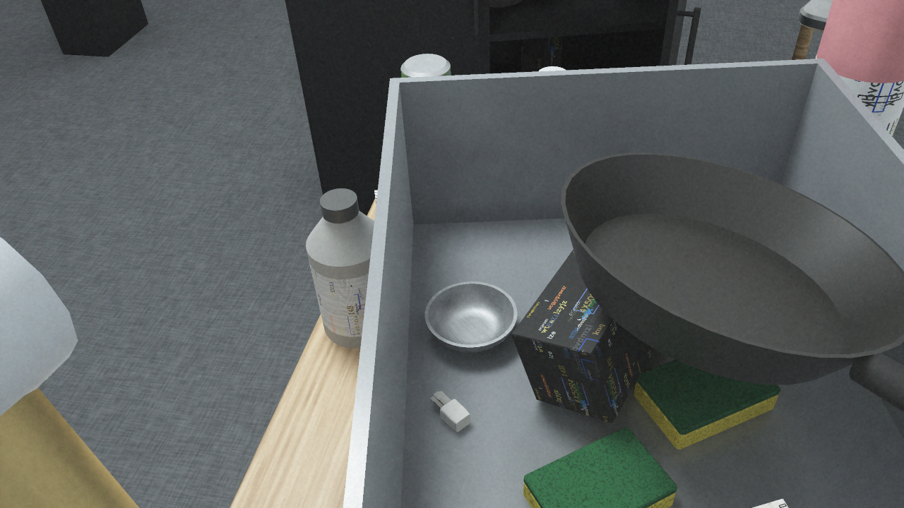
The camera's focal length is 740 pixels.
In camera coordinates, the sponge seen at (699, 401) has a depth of 22.3 in.
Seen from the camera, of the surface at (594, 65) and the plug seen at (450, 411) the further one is the surface at (594, 65).
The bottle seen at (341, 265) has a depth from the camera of 23.5 in.
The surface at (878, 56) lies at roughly 25.8 in from the camera.
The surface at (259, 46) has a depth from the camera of 104.6 in.
